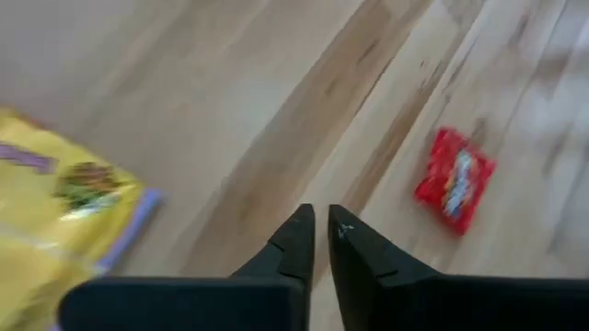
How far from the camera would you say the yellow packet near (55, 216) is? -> 12.6 centimetres
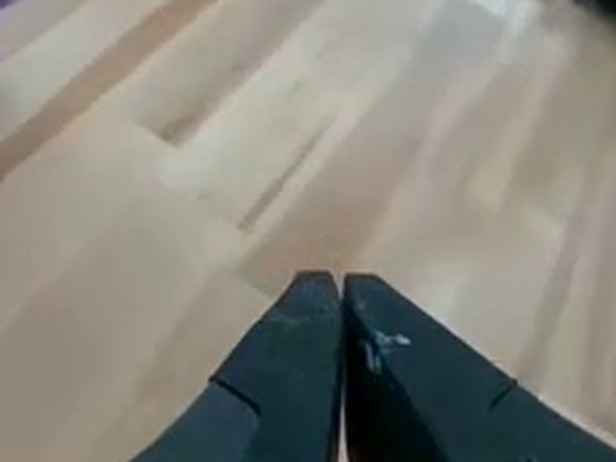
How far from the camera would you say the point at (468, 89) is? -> 47.6 centimetres
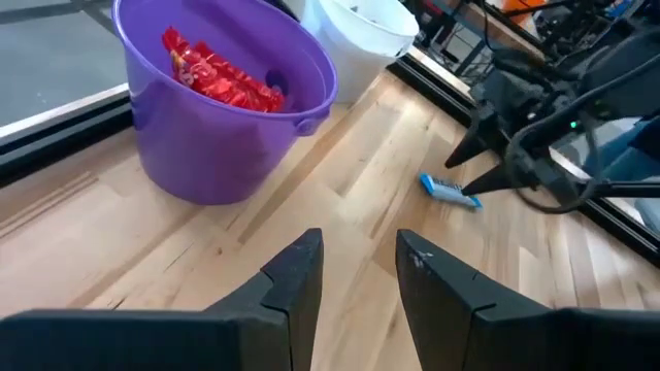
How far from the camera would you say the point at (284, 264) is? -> 7.7 centimetres
